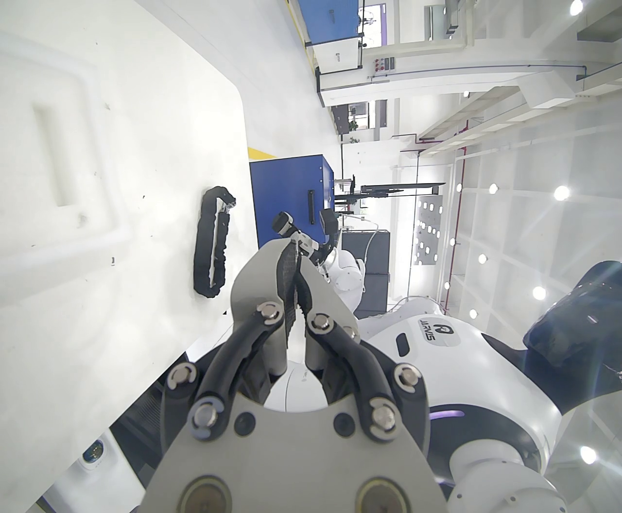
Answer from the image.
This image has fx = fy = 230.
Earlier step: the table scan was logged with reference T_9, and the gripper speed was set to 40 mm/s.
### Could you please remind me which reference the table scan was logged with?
Reference T_9.

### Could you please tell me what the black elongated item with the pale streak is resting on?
It is resting on the white tabletop.

### the depth at the spot near column 97, row 73? Give it in centimeters. Roughly is fine.
~28 centimetres.

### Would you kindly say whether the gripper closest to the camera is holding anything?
No, the gripper closest to the camera is empty.

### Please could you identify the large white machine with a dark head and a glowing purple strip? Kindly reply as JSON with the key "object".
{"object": "robot"}

### Compare the depth of the point at column 238, row 249 and the point at column 379, row 84. Which is farther?
The point at column 379, row 84.

### Okay, the point at column 500, row 224 versus the point at column 77, row 176: which one's closer to the camera?
The point at column 77, row 176.

